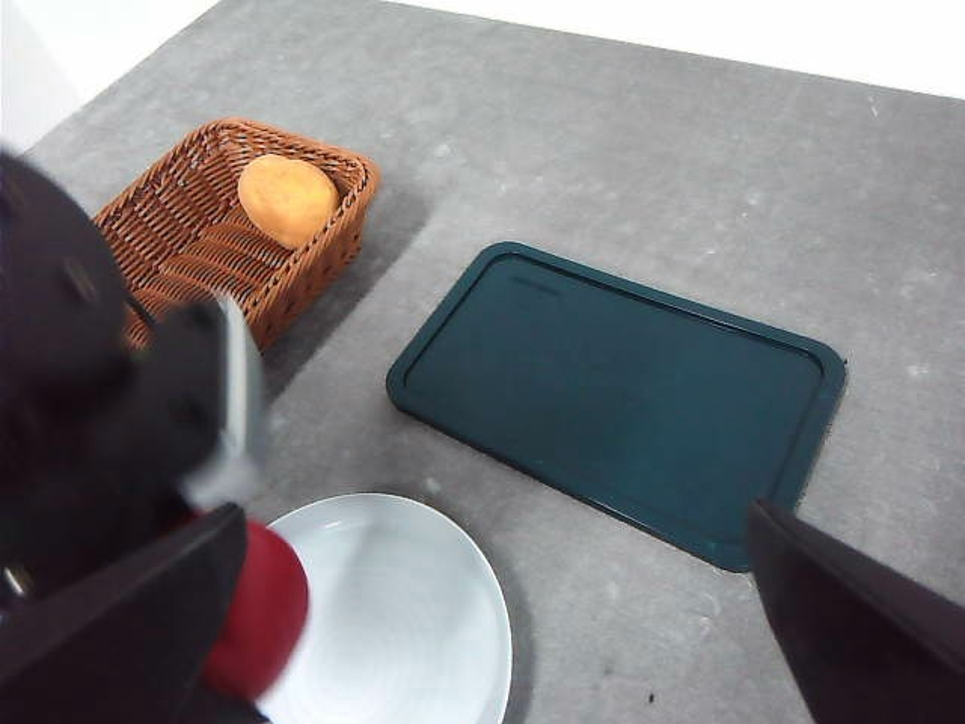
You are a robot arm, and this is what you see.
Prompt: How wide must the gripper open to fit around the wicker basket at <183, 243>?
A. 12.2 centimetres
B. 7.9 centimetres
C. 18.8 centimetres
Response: C. 18.8 centimetres

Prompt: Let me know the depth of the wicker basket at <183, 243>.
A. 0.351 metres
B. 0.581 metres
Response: B. 0.581 metres

